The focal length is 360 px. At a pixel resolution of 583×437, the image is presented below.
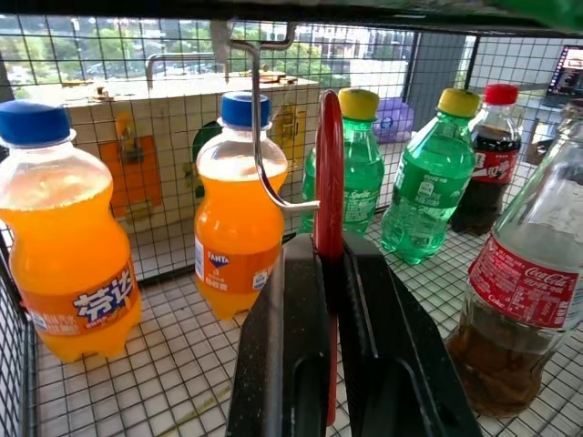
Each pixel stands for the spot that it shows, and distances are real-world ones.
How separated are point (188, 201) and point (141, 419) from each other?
233 mm

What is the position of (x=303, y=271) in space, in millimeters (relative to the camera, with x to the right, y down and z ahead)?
(2, 11, 74)

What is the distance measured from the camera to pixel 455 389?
0.183 ft

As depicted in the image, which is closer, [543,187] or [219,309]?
[543,187]

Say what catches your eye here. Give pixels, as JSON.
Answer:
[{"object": "metal hook", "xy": [256, 118]}]

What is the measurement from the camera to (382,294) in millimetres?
69

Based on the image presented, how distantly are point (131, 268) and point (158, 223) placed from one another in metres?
0.149

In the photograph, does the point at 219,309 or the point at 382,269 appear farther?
the point at 219,309

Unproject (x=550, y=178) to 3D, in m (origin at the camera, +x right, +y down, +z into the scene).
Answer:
(0.130, -0.019, 0.183)

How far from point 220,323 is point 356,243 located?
0.713ft

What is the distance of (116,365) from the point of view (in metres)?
0.239

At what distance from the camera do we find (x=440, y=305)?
308 millimetres

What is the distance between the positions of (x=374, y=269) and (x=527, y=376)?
0.211 meters

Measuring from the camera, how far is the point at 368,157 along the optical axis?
0.964 feet

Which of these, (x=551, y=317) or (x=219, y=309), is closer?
(x=551, y=317)

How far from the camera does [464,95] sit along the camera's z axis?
0.993 feet

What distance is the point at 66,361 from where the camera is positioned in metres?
0.238

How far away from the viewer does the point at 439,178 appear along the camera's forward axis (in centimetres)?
32.0
